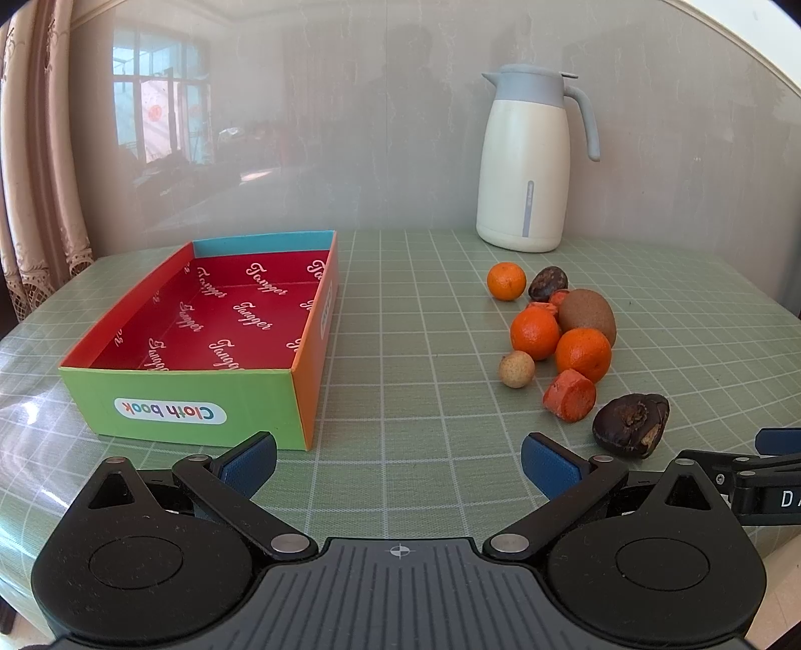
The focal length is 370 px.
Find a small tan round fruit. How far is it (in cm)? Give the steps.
Position in the image: (516, 369)
Edges: (516, 350), (516, 388)
Size in pixels = 388 - 350 = 38 px
Actual size ≈ 2.6 cm
Depth = focal length × actual size / size in pixels = 370 × 2.6 / 38 = 25.3 cm
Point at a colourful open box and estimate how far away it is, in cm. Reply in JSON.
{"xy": [250, 390], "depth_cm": 17.2}
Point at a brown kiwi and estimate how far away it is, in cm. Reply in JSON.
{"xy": [587, 317], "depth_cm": 26.5}
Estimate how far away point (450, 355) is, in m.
0.288
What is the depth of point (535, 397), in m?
0.244
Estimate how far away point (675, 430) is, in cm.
20.6
